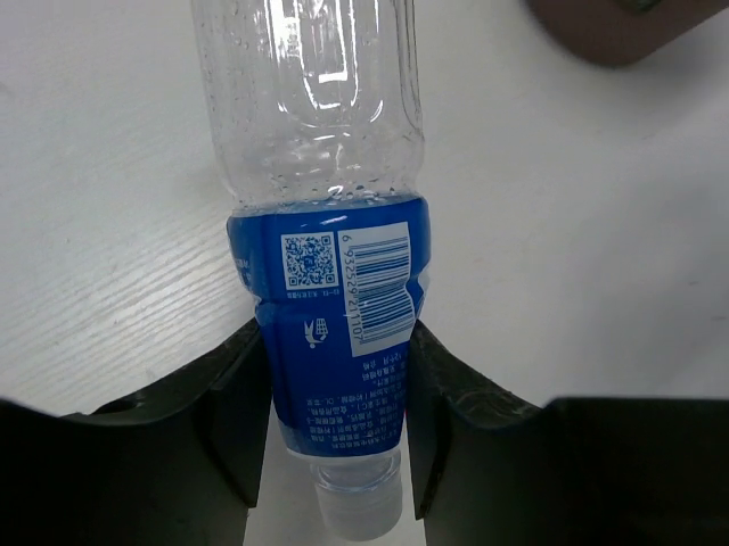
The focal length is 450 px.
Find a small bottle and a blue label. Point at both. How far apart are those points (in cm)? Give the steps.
Small bottle: at (310, 79), depth ≈ 14.9 cm
Blue label: at (330, 273), depth ≈ 10.7 cm
Offset in the image plane ≈ 6.6 cm
Depth offset = 14.9 - 10.7 = 4.2 cm
Distance = √(offset in the image plane² + depth offset²) = √(6.6² + 4.2²) = 7.8 cm
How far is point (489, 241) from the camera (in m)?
0.314
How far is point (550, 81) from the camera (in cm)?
35.3
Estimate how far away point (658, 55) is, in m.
0.393
